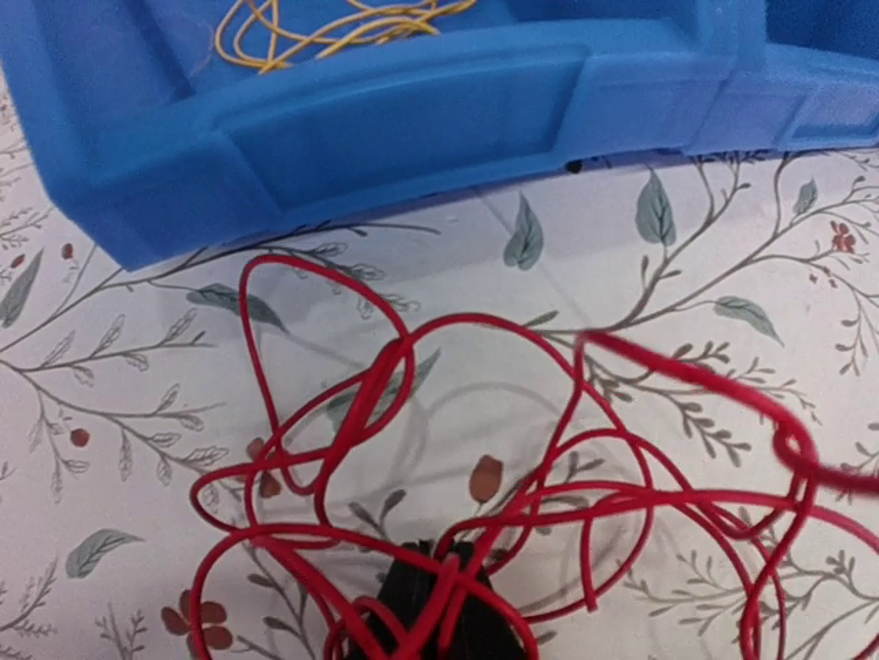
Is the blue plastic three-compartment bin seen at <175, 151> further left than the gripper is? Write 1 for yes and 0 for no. 1
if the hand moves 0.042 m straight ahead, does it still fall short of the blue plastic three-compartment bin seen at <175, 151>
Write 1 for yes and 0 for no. 0
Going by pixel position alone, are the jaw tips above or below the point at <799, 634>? above
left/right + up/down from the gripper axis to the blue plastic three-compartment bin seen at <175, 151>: left: 0.048 m and up: 0.084 m
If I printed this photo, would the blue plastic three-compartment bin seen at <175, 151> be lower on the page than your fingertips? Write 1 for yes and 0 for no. 0
